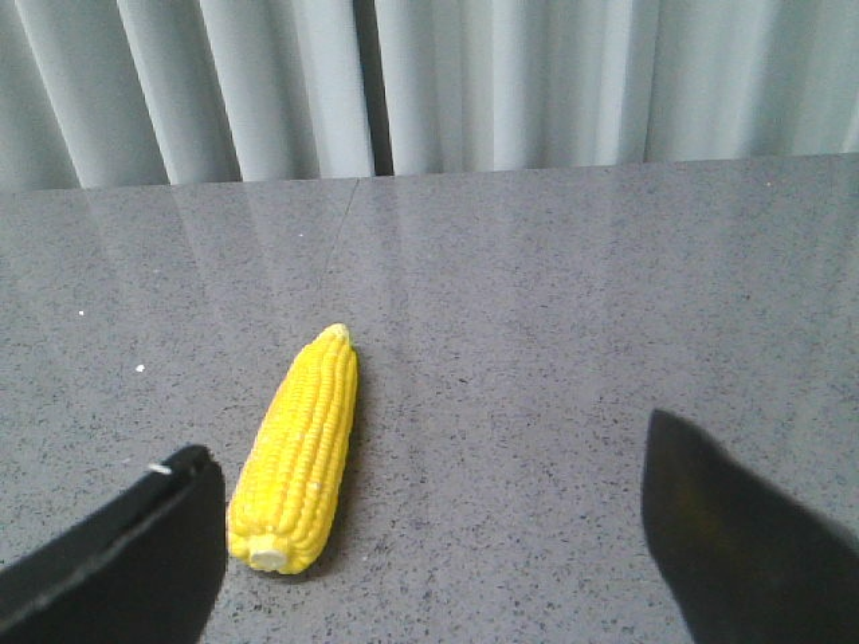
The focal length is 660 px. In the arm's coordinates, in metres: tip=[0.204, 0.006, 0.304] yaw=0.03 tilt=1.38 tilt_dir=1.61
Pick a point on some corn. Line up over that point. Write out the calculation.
Corn: pixel (282, 509)
Going straight down, the gripper lands: below the image
Gap right in the image ≈ -0.086 m
Gap up in the image ≈ 0.131 m
Image right, in the arm's axes = (cos(yaw), sin(yaw)) = (cos(0.03), sin(0.03)) = (1.000, 0.030)
Image up, in the arm's axes = (-sin(yaw), cos(yaw)) = (-0.030, 1.000)
Move = gap right × image right + gap up × image up = -0.086 × (1.000, 0.030) + 0.131 × (-0.030, 1.000) = (-0.090, 0.128) m
Target = tip + move = (0.204, 0.006) + (-0.090, 0.128) = (0.114, 0.134) m
Distance to move = √((-0.090)² + 0.128²) = 0.156 m
Lined up before the move (within 0.02 m)? 0.156 ≥ 0.02, so no
